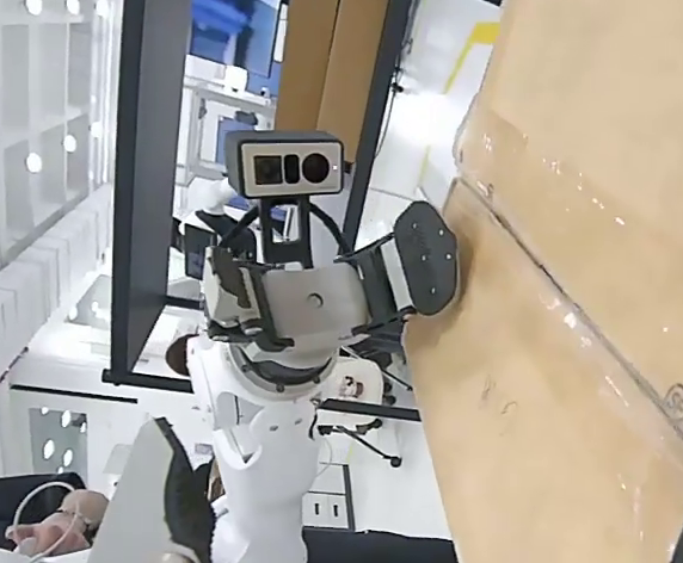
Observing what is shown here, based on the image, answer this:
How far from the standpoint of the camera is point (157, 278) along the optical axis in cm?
108.5

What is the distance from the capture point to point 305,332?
32.7 cm

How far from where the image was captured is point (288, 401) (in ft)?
1.470

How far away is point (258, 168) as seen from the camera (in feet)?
1.216

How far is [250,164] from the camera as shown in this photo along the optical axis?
0.368m

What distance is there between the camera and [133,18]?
0.841 meters

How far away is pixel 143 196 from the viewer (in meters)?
0.967
